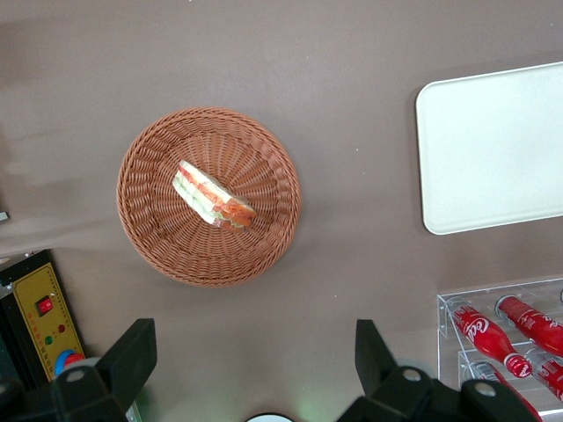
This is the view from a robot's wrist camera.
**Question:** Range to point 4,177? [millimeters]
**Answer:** 583

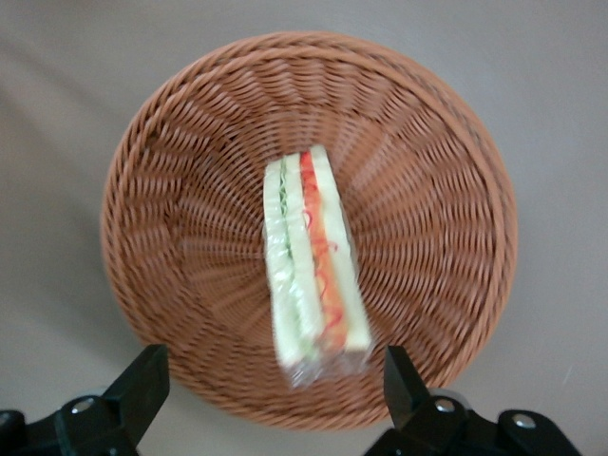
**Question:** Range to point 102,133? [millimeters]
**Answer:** 302

